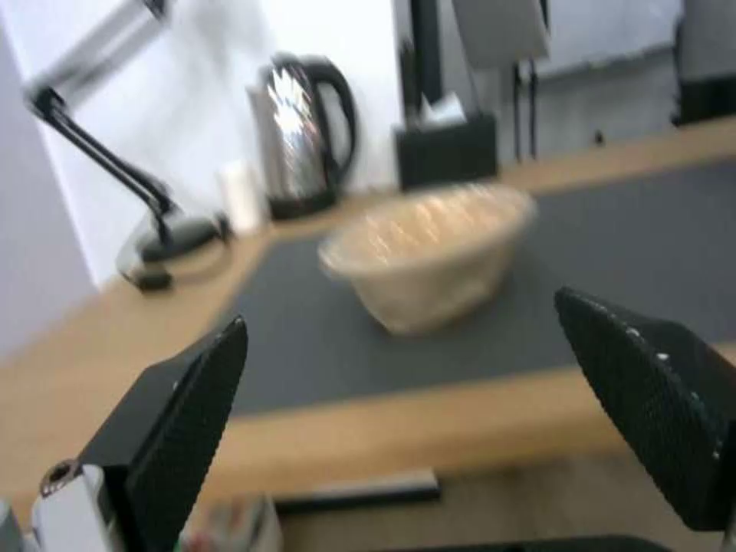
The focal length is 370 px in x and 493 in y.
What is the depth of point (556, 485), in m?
1.096
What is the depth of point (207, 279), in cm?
57.1
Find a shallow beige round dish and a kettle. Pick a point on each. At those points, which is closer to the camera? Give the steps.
Shallow beige round dish: at (425, 255), depth ≈ 27.9 cm
Kettle: at (303, 171), depth ≈ 71.6 cm
Comparison: 27.9 < 71.6
Answer: shallow beige round dish
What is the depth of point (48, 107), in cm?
61.0
